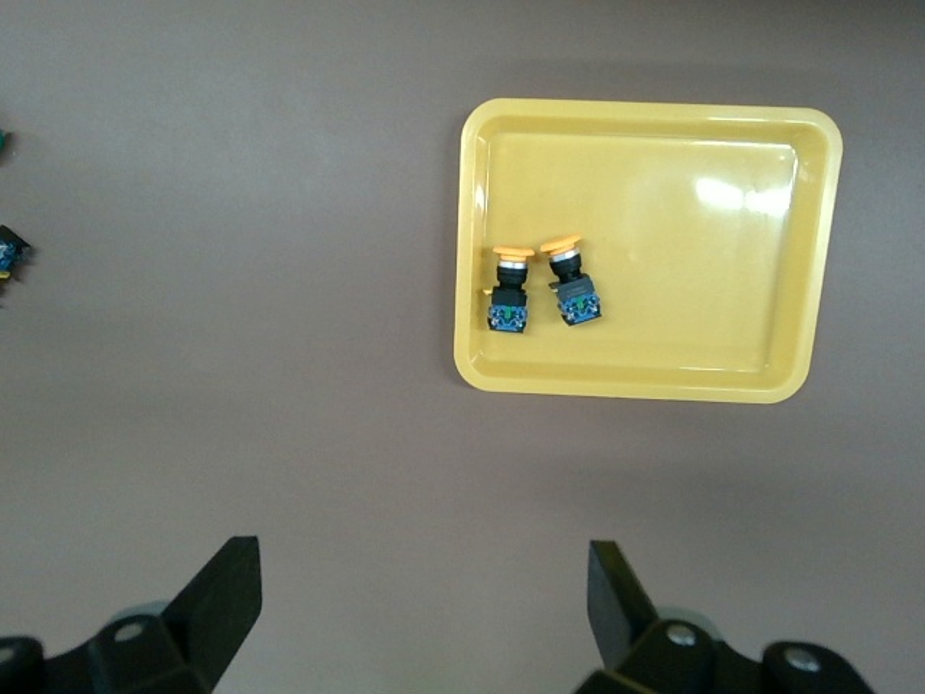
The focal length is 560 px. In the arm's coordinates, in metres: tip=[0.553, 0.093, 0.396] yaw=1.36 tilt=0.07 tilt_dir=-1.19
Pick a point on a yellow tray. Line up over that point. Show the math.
Yellow tray: at (643, 388)
Going straight down, the gripper lands at: (473, 350)
Gap right in the image ≈ 0.164 m
Gap up in the image ≈ -0.037 m
Image right, in the arm's axes = (cos(yaw), sin(yaw)) = (cos(1.36), sin(1.36)) = (0.209, 0.978)
Image up, in the arm's axes = (-sin(yaw), cos(yaw)) = (-0.978, 0.209)
Move = gap right × image right + gap up × image up = 0.164 × (0.209, 0.978) + (-0.037) × (-0.978, 0.209) = (0.070, 0.153) m
New position = tip + move = (0.553, 0.093) + (0.070, 0.153) = (0.623, 0.246) m
Length of the move = √(0.070² + 0.153²) = 0.168 m
Lined up already (within 0.02 m)? 0.168 ≥ 0.02, so no
